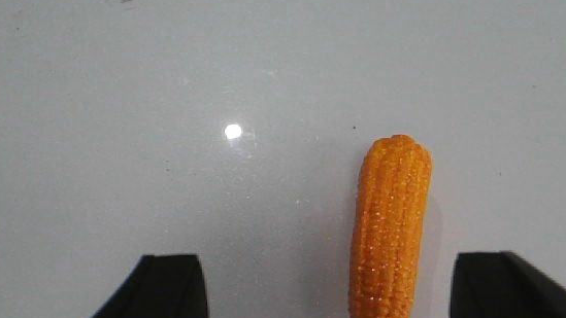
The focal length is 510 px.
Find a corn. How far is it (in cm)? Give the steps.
Location: (396, 170)
Opposite edges: (352, 240), (419, 249)
Size in the image = sqrt((419 - 352)^2 + (249 - 240)^2) = 68 px
Physical size ≈ 4.0 cm
Depth = focal length * physical size / size in the image = 510 * 4.0 / 68 = 30.0 cm
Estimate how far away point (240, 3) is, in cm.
44.5
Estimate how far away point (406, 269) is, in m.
0.295
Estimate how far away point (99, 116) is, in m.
0.390
